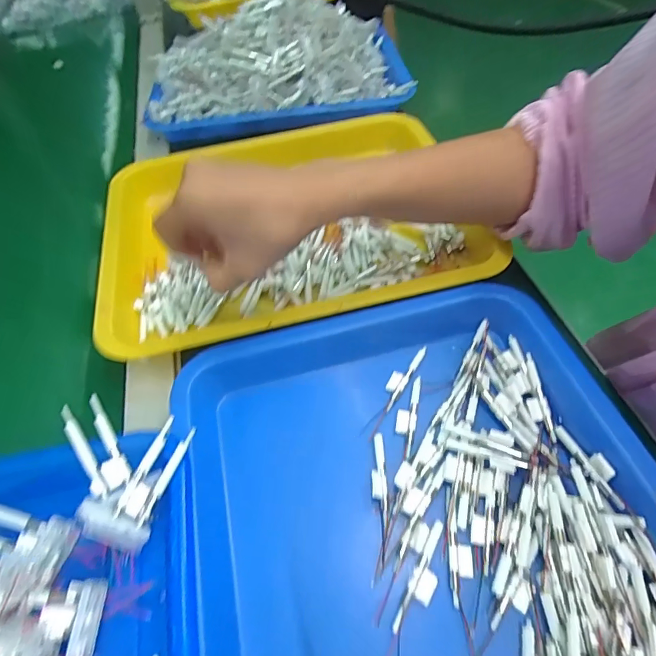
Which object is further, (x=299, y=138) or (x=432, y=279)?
(x=299, y=138)

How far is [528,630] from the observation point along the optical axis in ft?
0.71

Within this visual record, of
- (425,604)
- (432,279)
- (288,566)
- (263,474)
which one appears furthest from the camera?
(432,279)

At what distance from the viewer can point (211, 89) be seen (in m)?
0.52

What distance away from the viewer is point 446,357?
1.062 ft

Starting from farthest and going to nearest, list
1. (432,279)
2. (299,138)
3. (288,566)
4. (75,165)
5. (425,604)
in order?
1. (75,165)
2. (299,138)
3. (432,279)
4. (288,566)
5. (425,604)

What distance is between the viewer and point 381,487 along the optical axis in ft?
0.86

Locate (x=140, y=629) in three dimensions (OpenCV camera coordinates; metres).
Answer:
(-0.094, 0.151, 0.218)

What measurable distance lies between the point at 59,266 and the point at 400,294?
0.97 meters

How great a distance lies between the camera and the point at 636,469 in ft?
0.80

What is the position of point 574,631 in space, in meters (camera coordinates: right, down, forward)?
(0.118, 0.145, 0.209)

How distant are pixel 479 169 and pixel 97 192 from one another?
3.573ft

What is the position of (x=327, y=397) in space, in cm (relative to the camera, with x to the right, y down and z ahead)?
(0.0, 5.2, 32.3)

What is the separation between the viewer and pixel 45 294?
38.57 inches

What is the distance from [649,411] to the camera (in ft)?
0.93

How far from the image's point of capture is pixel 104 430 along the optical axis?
10.01 inches

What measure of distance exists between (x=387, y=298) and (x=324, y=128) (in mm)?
252

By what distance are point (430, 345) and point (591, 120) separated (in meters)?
0.17

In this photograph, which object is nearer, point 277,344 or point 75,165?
point 277,344

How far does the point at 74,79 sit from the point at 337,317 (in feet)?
3.39

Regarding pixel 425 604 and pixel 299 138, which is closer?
pixel 425 604

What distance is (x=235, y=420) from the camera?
0.31 meters

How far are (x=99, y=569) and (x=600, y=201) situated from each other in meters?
0.35
